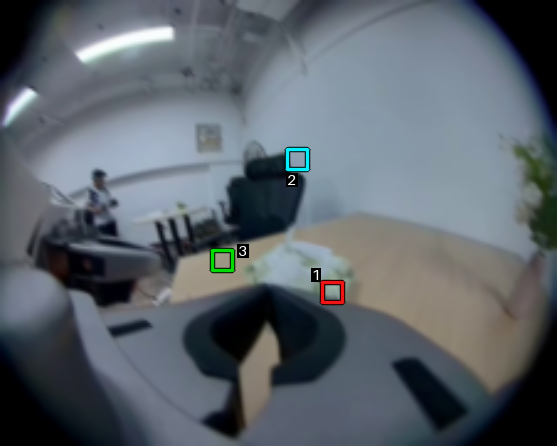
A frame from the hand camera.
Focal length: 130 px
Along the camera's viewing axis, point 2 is 1.229 m out.
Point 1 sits 0.153 m from the camera.
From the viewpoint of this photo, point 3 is 0.338 m away.
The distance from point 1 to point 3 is 0.286 m.
